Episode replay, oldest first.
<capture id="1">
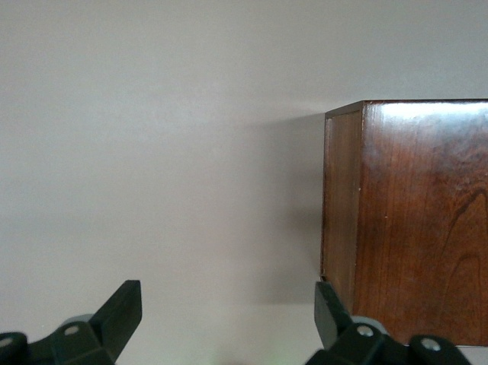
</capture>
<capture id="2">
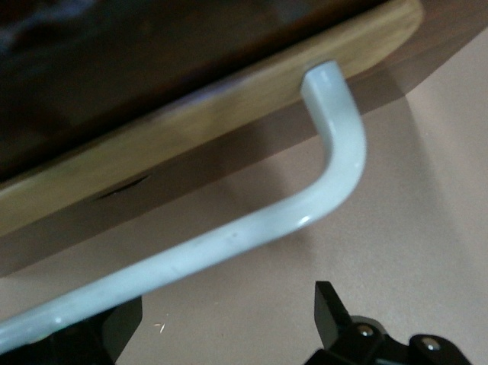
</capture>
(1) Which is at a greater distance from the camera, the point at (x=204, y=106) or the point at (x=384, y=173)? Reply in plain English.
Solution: Looks like the point at (x=384, y=173).
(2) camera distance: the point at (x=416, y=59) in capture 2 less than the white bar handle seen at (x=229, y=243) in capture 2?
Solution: No.
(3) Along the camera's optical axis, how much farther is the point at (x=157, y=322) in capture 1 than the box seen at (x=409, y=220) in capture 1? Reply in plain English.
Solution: Looks like 273 mm.
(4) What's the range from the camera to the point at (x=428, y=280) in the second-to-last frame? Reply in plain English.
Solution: About 401 mm from the camera.
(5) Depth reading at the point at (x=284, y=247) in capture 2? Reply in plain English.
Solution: 213 mm from the camera.
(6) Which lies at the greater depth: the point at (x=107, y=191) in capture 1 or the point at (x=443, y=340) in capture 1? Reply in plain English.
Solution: That would be the point at (x=107, y=191) in capture 1.
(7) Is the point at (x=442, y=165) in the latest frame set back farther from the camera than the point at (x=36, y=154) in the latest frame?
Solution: Yes.
